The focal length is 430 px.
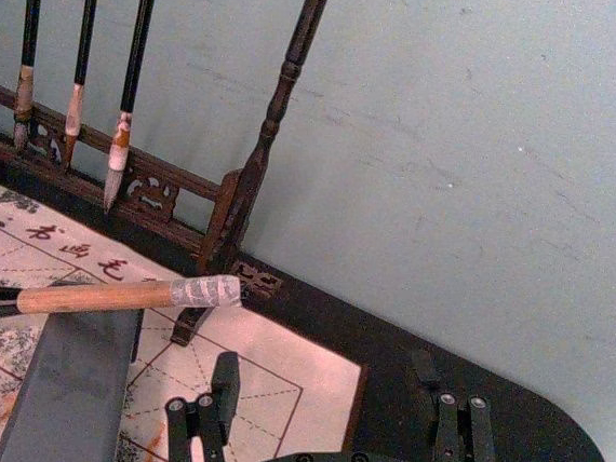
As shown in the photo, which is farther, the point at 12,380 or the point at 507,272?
the point at 507,272

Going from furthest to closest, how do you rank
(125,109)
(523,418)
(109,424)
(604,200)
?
(523,418), (604,200), (125,109), (109,424)

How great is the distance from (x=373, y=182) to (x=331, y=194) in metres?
0.04

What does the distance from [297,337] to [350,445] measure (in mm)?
101

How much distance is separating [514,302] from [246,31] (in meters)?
0.36

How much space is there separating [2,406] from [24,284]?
10.4 centimetres

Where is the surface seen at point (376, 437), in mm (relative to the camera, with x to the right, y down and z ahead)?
(50, 150, 307)

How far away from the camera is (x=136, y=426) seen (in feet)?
0.80

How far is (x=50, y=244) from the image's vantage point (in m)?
0.35

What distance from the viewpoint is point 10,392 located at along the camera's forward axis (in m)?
0.24

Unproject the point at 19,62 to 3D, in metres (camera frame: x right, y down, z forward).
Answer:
(-0.309, -0.182, 0.450)

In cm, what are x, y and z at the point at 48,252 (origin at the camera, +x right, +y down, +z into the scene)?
(-21.2, 1.7, 34.3)

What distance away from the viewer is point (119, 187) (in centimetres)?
32.1

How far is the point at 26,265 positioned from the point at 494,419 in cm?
40.4

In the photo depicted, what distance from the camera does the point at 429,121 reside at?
1.209 feet

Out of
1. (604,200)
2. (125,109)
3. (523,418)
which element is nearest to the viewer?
(125,109)

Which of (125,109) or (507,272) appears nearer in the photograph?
(125,109)

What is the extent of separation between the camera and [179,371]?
289 mm

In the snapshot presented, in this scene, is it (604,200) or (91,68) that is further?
(91,68)

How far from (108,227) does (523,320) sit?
40.8 centimetres

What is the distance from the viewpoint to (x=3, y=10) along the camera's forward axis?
0.43 m

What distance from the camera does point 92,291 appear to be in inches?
8.11

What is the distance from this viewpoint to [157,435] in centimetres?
24.4
